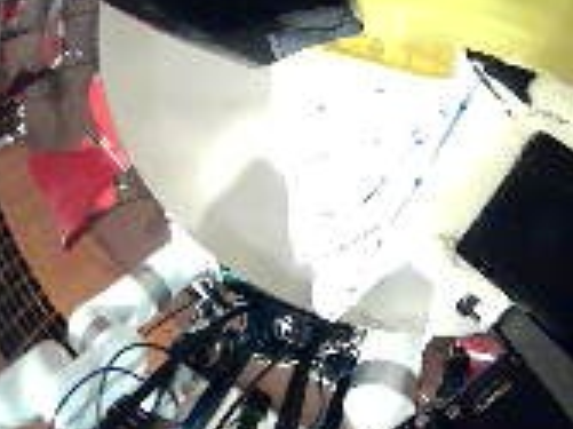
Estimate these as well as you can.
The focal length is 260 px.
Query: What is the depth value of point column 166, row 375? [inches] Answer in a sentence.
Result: Along the camera's viewing axis, point column 166, row 375 is 13.9 inches out.
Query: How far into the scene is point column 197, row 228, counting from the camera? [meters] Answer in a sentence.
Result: Point column 197, row 228 sits 0.444 meters from the camera.
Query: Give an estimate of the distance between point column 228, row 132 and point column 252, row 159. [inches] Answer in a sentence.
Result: distance from point column 228, row 132 to point column 252, row 159 is roughly 1.8 inches
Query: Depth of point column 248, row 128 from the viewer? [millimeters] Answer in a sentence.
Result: From the viewpoint of this photo, point column 248, row 128 is 309 millimeters away.
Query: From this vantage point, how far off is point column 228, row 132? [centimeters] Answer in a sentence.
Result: Looking through the camera, point column 228, row 132 is about 32.6 centimeters away.
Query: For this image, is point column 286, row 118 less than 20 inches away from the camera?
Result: Yes.
